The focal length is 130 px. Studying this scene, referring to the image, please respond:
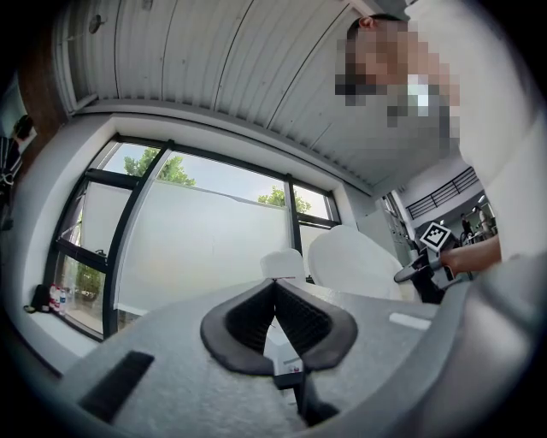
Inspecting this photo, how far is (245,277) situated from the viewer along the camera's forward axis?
3.669ft

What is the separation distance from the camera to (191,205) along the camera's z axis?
116.1 centimetres

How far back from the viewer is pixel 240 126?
1.328 metres

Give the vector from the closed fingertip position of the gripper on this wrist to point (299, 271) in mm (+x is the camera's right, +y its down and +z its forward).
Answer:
(139, 268, 597)

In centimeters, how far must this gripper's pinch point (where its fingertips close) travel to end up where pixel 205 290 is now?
114.8

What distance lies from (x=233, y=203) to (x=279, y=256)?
896 mm

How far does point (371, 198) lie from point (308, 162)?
6.624 feet

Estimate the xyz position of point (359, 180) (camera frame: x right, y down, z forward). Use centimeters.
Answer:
(180.7, -75.1, 239.8)

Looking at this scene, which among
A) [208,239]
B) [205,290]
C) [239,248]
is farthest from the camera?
[239,248]

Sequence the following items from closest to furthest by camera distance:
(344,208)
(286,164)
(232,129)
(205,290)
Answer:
1. (205,290)
2. (232,129)
3. (286,164)
4. (344,208)

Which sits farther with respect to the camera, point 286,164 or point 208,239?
point 286,164

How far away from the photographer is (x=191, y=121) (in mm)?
1157

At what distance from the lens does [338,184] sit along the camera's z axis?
212.6 cm

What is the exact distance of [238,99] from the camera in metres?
1.185

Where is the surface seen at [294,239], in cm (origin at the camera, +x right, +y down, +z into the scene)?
(22.9, 25.7, 142.9)

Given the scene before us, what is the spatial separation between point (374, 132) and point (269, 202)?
77.87 inches

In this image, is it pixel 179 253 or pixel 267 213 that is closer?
pixel 179 253

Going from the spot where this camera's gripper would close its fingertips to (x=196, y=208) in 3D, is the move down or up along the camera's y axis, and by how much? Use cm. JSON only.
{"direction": "up", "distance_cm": 13.3}

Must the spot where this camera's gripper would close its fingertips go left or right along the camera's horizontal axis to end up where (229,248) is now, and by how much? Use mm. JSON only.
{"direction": "left", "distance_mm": 431}

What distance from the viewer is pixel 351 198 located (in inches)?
79.38

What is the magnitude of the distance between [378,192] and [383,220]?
1.740 metres

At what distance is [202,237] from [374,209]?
3249 millimetres

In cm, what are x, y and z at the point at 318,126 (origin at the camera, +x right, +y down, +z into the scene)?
(61.0, -124.6, 151.9)

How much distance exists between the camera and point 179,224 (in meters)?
1.036

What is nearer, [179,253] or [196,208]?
[179,253]

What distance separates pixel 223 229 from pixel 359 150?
7.866 feet

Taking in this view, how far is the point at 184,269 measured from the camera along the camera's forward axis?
915 millimetres
